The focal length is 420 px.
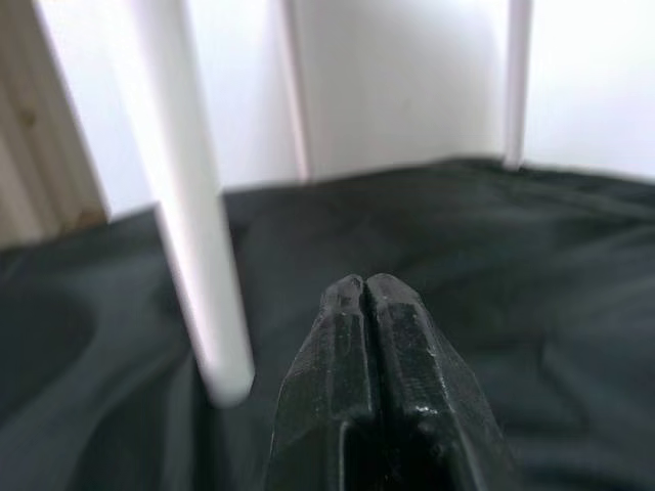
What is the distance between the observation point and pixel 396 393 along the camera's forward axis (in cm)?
6.1

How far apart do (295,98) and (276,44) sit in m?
0.078

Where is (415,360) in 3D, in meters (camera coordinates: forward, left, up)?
(0.065, -0.013, -0.018)

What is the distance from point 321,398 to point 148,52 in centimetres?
14.2

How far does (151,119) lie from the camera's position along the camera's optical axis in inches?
6.25

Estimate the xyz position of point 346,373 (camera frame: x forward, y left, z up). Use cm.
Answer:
(6.3, -0.2, -2.0)

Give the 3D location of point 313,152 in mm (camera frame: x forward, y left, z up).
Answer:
(664, 28, 145)

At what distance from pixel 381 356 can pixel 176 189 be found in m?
0.131

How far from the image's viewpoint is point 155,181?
6.67 inches

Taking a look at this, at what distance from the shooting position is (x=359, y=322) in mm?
74

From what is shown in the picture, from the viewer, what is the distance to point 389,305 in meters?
0.077

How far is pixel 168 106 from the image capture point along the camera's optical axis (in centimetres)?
15.7

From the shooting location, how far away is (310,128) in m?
0.650

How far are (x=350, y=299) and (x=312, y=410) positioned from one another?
0.087ft

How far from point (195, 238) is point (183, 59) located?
71 millimetres

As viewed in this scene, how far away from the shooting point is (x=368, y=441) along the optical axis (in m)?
0.059

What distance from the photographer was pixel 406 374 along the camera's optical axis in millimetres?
63

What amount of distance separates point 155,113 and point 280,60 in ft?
1.605
